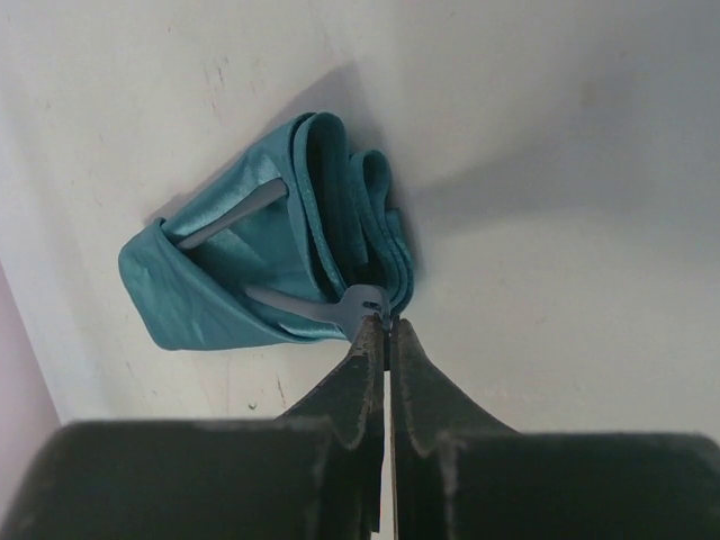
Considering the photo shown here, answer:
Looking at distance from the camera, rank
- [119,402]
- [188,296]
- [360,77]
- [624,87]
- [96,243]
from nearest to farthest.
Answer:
[624,87] → [360,77] → [188,296] → [96,243] → [119,402]

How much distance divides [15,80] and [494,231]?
555mm

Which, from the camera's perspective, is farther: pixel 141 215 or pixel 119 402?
pixel 119 402

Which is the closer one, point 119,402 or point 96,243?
point 96,243

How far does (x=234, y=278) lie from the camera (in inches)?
10.89

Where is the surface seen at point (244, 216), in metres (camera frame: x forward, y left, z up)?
(0.241, 0.056, 0.026)

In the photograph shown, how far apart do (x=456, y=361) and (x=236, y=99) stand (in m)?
0.17

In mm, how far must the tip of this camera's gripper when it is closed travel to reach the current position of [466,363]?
60

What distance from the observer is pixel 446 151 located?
174 mm

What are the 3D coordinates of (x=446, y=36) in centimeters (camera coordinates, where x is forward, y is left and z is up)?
(16.2, -2.9, 7.9)

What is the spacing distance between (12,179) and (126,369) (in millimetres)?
314

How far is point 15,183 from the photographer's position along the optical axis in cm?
63.5

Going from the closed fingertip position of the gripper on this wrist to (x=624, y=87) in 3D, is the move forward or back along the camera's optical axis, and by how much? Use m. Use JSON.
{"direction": "back", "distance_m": 0.022}

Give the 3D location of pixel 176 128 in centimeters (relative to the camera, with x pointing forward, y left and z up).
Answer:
(30.8, 11.3, 8.8)

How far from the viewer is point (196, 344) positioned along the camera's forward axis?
0.33 meters

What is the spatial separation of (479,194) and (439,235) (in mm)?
25

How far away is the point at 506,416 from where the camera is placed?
0.612 feet

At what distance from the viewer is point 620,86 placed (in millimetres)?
128

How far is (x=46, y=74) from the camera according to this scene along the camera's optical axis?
44.4 centimetres

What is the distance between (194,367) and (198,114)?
0.20 metres

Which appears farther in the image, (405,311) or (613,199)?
(405,311)

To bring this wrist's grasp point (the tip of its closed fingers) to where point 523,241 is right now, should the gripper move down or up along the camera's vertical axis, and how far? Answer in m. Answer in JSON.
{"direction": "up", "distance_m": 0.027}

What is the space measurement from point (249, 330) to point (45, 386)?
0.89m

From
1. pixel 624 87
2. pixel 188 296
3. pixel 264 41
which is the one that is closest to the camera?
pixel 624 87

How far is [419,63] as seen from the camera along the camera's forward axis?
0.565ft

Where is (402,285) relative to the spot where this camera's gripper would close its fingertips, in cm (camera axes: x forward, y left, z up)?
(4.5, -0.8, 1.1)

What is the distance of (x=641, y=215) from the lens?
133 mm
